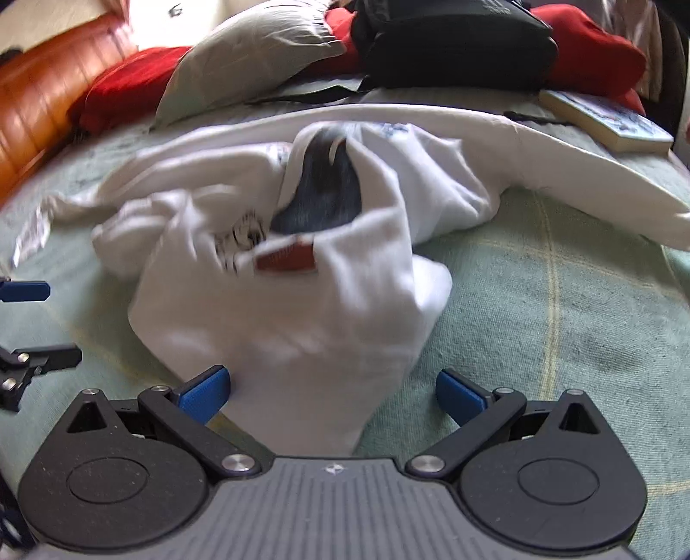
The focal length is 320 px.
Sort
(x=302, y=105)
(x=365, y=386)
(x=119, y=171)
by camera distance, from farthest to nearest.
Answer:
(x=302, y=105) > (x=119, y=171) > (x=365, y=386)

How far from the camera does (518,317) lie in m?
0.158

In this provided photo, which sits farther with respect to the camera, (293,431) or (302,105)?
(302,105)

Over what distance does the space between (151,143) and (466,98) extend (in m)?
0.558

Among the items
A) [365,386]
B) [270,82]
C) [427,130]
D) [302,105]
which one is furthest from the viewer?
[270,82]

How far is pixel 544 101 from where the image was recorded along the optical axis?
382mm

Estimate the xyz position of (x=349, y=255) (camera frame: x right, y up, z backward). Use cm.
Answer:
(0.6, 1.6, -12.5)

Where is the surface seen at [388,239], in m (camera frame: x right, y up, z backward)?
(0.022, 0.022, -0.125)

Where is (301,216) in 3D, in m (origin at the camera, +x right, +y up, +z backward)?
(-0.017, 0.043, -0.169)

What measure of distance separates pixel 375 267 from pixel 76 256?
35.0 centimetres

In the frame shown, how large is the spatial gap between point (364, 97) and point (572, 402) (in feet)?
1.622

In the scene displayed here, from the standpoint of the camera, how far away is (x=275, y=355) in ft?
0.428

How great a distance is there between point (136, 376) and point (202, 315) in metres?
0.065

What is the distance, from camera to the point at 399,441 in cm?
12.9

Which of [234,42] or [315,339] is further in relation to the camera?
[234,42]

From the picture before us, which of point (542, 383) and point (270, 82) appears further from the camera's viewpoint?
point (270, 82)

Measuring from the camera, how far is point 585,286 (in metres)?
0.163

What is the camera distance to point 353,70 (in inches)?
19.94

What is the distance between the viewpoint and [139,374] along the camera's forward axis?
17.0 cm

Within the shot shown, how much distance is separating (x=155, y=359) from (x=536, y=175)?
1.009 feet

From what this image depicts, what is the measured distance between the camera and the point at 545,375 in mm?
135

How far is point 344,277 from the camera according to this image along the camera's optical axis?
121 millimetres

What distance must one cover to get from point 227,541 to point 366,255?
0.349 feet
